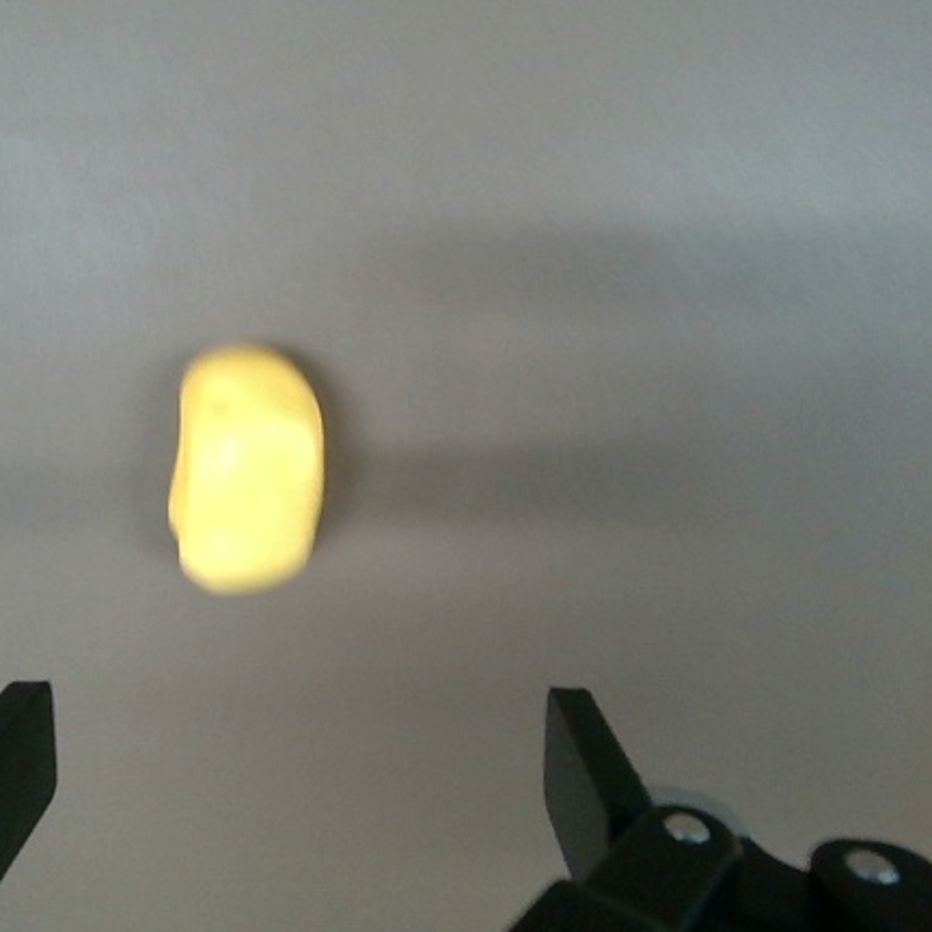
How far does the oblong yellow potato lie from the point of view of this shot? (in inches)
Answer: 11.4
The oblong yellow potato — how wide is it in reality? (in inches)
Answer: 2.1
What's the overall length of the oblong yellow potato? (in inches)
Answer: 3.6
